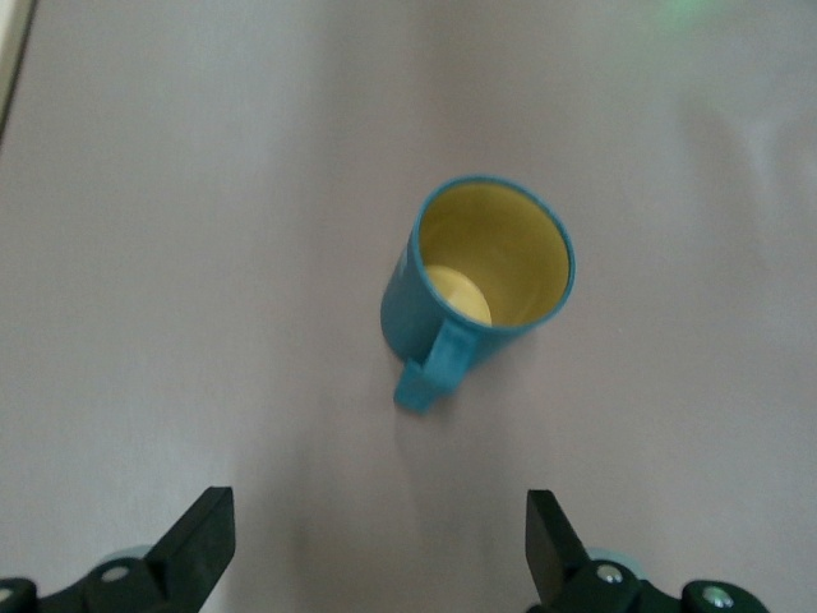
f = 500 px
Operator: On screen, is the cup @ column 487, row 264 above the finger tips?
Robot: yes
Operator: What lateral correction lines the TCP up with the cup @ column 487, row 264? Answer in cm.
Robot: right by 5.5 cm
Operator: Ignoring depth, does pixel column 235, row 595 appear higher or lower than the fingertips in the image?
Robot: lower
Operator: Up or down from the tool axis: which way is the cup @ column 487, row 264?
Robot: up
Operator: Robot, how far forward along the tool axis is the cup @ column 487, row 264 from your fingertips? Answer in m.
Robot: approx. 0.141 m
